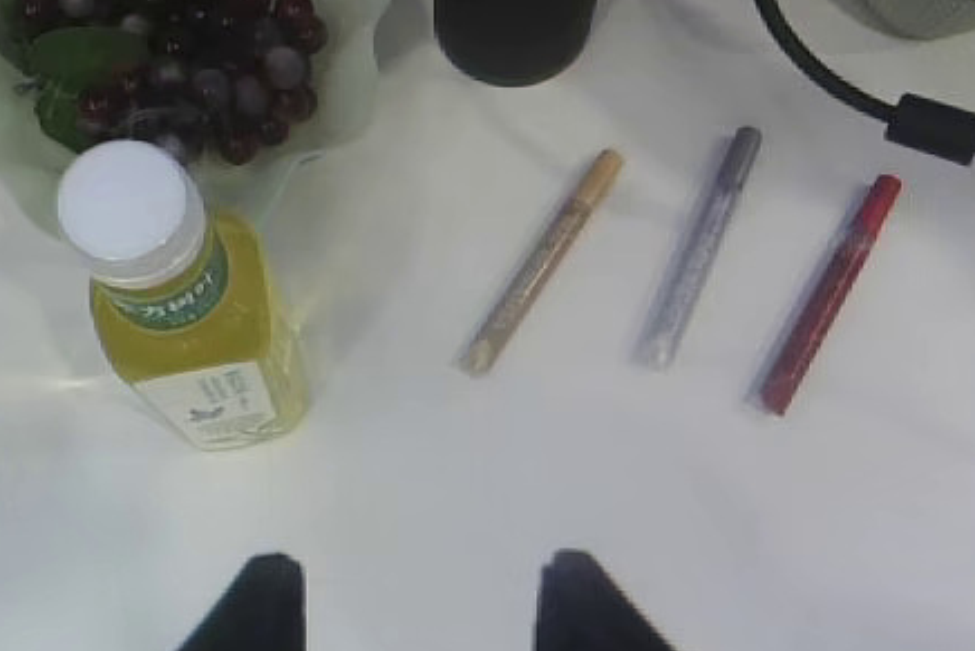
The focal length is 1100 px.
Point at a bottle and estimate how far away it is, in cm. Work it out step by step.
Position in the image: (191, 329)
Edge pixels: (96, 327), (263, 261)
Apparent size = sqrt((263 - 96)^2 + (327 - 261)^2) = 180 px
Real size ≈ 6.0 cm
Depth = focal length * real size / apparent size = 1100 * 6.0 / 180 = 36.7 cm
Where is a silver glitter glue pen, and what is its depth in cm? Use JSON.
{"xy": [694, 262], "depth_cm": 51.2}
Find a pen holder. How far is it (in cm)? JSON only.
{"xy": [510, 12], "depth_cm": 48.9}
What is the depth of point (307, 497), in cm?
48.9
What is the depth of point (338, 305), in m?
0.52
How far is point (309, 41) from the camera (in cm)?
50.2
